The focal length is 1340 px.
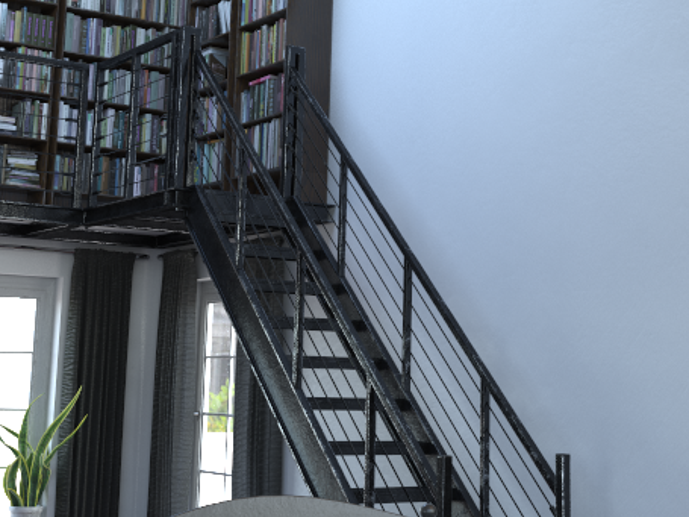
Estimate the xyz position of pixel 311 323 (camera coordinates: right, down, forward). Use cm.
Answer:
(-15, 29, 622)

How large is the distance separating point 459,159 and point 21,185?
120 inches

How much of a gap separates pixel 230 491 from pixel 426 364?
7.30 ft

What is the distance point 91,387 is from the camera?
841 centimetres

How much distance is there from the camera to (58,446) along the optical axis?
325 inches

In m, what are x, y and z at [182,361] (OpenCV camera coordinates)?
(-0.98, 0.61, 8.26)

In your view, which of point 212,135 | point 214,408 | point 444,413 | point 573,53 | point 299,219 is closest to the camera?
point 573,53

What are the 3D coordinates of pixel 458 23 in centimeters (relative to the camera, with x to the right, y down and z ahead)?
(54, -112, 634)

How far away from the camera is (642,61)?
17.4 feet

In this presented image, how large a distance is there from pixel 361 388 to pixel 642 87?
2.30 m

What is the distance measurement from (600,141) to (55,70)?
4.08m

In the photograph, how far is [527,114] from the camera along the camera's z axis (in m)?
5.88

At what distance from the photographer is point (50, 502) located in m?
8.38

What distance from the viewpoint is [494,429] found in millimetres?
5935

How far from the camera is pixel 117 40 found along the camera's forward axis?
27.8 ft

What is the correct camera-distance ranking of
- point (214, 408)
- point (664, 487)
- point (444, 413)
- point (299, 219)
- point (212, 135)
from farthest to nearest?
1. point (214, 408)
2. point (212, 135)
3. point (299, 219)
4. point (444, 413)
5. point (664, 487)

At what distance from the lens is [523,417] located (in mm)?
5784

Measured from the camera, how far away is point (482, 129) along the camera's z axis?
242 inches

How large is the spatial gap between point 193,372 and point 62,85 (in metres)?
1.93

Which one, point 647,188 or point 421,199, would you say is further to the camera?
point 421,199

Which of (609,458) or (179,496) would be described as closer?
(609,458)

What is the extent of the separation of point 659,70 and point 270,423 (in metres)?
3.14

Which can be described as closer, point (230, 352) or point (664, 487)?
point (664, 487)
